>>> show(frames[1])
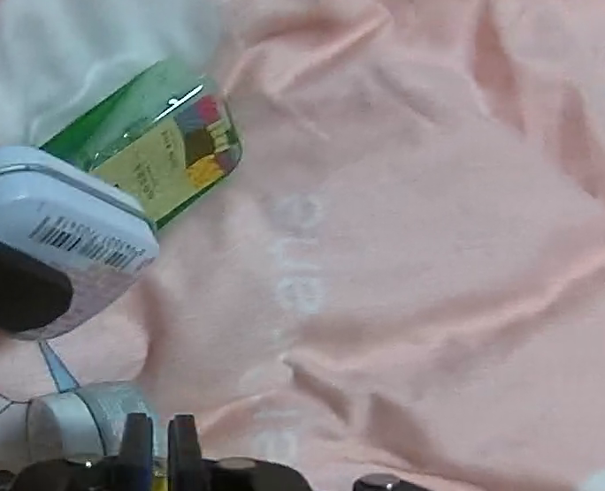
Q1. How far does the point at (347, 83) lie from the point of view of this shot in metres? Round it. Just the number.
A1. 0.27

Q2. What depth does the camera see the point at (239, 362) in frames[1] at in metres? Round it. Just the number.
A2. 0.23

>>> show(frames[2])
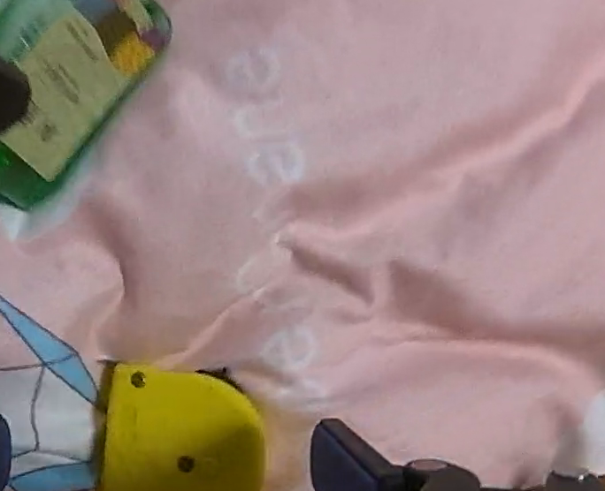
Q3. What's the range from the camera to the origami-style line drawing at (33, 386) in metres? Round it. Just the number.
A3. 0.18

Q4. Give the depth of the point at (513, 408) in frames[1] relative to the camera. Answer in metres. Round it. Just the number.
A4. 0.26

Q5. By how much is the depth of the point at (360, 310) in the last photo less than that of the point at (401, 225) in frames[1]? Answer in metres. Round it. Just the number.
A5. 0.05

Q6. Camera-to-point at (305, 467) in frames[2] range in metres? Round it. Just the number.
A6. 0.20

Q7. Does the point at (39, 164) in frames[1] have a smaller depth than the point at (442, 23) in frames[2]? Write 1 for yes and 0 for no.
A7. 1

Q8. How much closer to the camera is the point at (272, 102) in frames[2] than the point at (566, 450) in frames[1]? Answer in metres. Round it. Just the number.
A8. 0.05

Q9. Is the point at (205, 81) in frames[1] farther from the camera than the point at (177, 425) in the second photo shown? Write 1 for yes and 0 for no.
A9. 1

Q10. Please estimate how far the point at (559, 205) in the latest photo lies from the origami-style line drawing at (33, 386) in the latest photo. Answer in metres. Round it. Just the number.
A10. 0.19

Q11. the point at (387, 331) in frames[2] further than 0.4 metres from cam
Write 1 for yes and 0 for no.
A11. 0

